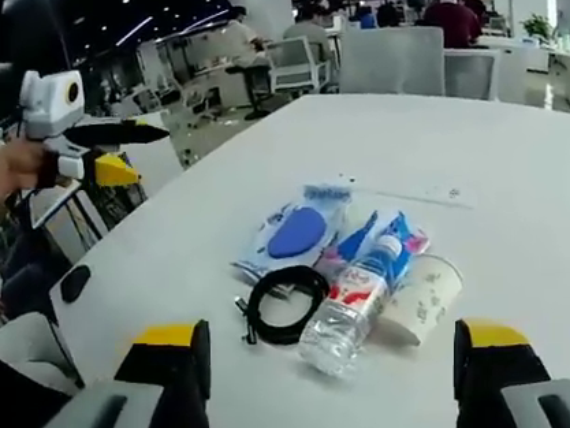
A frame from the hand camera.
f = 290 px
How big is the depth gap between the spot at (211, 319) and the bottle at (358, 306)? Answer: 11.0 centimetres
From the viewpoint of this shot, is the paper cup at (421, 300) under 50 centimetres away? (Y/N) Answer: Y
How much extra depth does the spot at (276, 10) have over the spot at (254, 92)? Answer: 113.3 centimetres
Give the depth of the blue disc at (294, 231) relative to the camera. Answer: 47.0 centimetres
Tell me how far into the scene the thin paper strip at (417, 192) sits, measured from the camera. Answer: 48.7 centimetres
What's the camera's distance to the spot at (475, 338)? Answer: 7.6 centimetres
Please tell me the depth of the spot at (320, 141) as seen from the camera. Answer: 76.1 centimetres
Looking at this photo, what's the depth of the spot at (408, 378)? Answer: 25.0 centimetres
